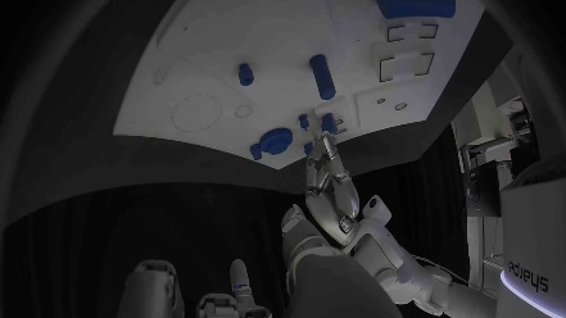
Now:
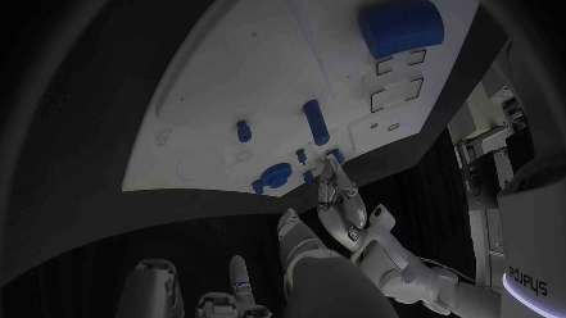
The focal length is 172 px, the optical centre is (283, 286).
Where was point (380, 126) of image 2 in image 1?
[387, 102]
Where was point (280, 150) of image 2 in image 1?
[282, 111]
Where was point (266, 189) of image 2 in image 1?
[264, 155]
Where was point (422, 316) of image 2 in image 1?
[413, 313]
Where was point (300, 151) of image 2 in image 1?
[303, 117]
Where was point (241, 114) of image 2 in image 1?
[245, 56]
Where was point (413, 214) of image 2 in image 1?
[411, 211]
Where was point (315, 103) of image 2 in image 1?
[322, 58]
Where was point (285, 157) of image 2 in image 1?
[287, 121]
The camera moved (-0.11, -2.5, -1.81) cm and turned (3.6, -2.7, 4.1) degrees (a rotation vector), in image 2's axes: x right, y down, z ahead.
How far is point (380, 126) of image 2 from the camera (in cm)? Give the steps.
Match in image 1: (387, 102)
Lens distortion: too large to triangulate
Estimated depth ≈ 21.2 cm
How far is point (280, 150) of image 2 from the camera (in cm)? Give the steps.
Match in image 1: (282, 111)
Lens distortion: too large to triangulate
Estimated depth ≈ 23.6 cm
